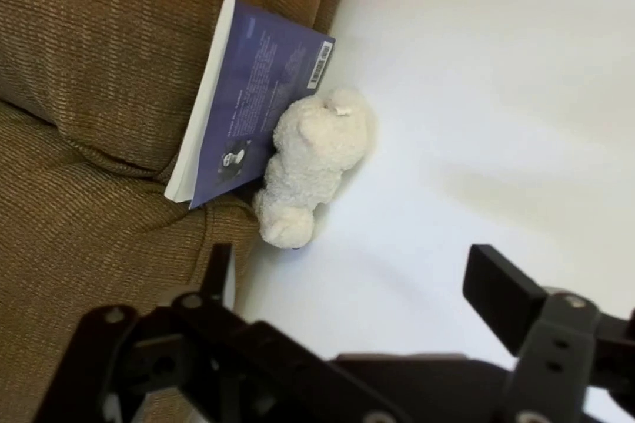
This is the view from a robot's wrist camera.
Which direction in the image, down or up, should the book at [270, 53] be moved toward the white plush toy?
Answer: down
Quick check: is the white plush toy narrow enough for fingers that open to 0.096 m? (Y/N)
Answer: Y
